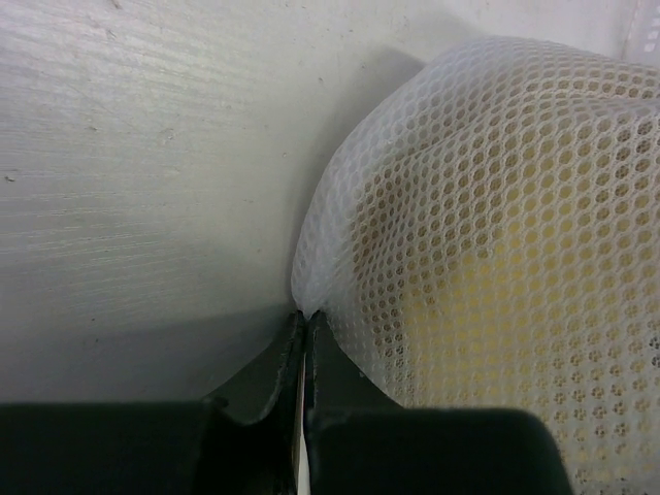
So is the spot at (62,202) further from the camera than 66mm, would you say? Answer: Yes.
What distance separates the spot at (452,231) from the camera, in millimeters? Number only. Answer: 116
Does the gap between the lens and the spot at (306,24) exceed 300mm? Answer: No.
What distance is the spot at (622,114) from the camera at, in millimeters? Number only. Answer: 96
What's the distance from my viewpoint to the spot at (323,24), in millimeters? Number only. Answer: 125
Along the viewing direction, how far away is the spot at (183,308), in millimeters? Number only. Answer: 116
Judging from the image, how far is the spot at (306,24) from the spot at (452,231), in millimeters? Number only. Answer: 76
